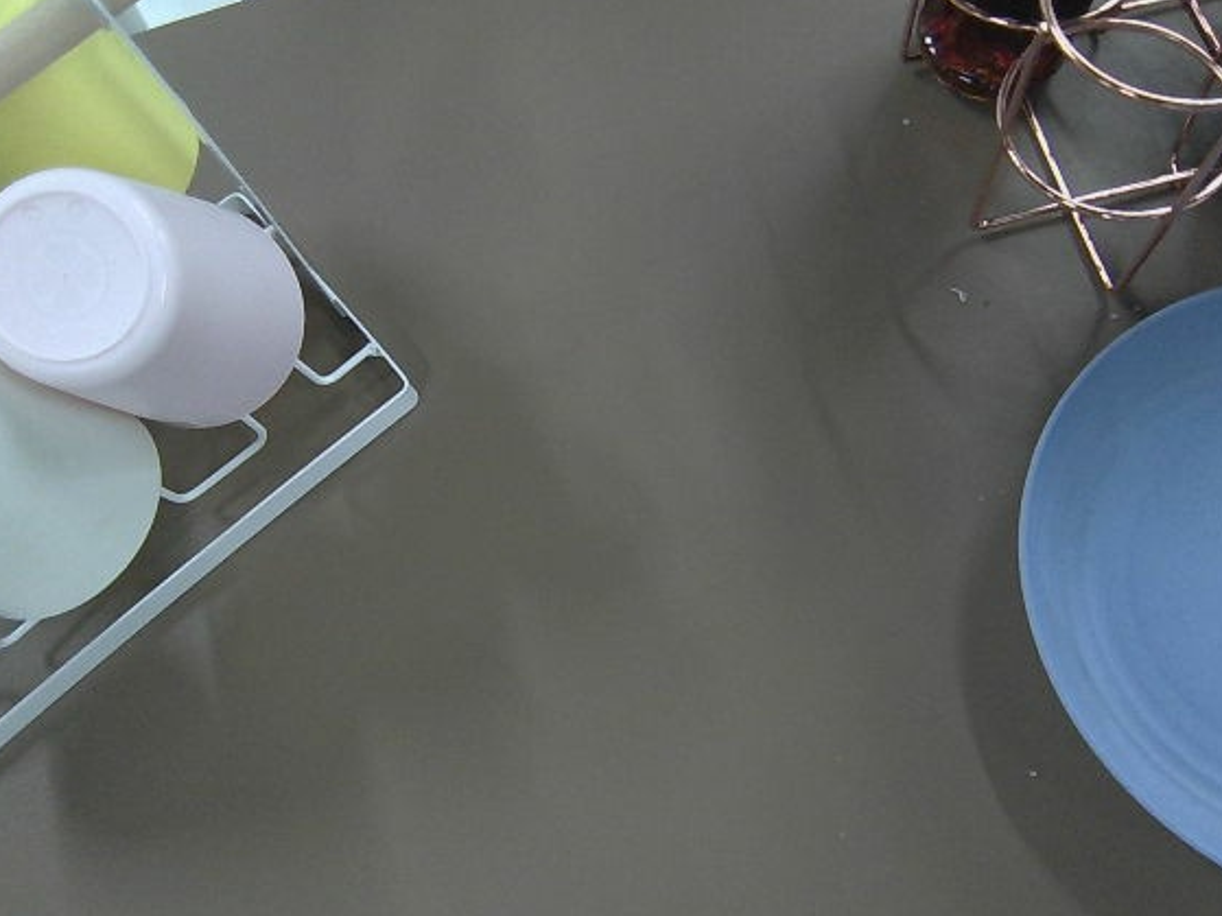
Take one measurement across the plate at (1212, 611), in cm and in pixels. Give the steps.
Real size ≈ 19.0 cm
Edge pixels: (1179, 302), (1179, 836)
Size in the image = 836 - 302 = 534 px
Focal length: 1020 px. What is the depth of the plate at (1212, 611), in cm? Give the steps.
Distance from the camera = focal length × real size / size in the image = 1020 × 19.0 / 534 = 36.3 cm
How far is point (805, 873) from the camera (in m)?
0.353
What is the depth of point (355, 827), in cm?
37.2
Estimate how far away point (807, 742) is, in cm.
36.6
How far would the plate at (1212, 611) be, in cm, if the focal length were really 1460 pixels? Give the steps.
Distance from the camera = focal length × real size / size in the image = 1460 × 19.0 / 534 = 51.9 cm
